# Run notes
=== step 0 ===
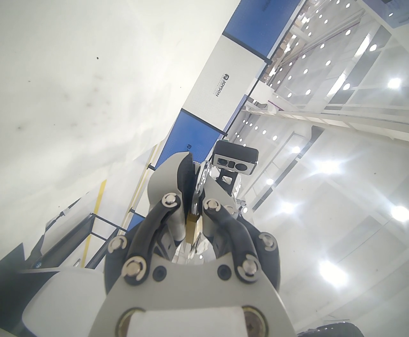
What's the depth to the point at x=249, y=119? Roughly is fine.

Somewhere near 23 ft.

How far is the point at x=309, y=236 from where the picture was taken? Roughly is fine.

Maybe 14 ft.

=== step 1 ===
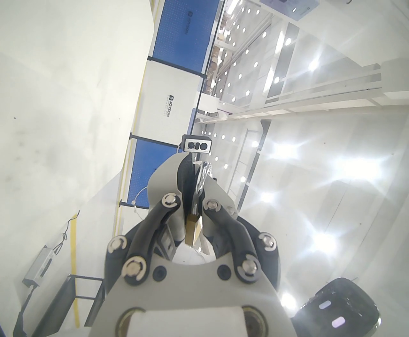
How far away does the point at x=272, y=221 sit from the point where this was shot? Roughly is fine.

Somewhere near 17 ft.

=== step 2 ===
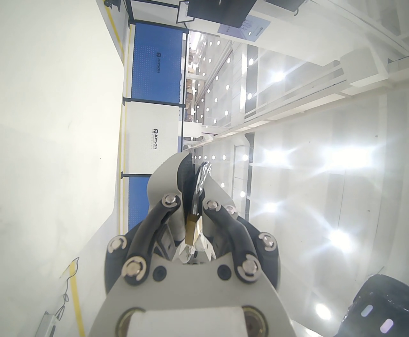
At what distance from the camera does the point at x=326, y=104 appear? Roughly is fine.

13 ft.

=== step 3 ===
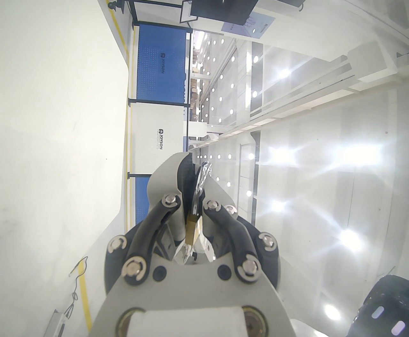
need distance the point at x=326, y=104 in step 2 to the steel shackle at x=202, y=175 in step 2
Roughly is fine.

Estimated: 18 ft.

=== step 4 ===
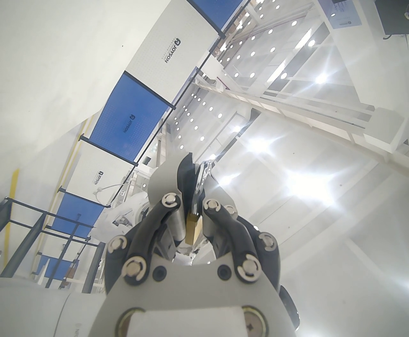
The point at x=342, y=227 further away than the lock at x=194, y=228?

Yes.

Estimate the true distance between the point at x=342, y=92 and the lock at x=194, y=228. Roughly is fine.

18 ft or so.

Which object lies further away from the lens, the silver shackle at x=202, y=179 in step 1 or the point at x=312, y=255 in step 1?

The point at x=312, y=255 in step 1, I'd say.

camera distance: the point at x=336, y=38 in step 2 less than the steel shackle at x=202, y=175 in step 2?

No.

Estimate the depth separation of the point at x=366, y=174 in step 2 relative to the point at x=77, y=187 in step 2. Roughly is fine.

The point at x=366, y=174 in step 2 sits 10 ft further back.

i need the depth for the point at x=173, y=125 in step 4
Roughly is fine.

Approximately 25 ft.

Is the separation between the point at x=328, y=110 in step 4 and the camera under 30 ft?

Yes.

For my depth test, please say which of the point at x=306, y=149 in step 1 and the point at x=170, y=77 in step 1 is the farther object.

It would be the point at x=306, y=149 in step 1.

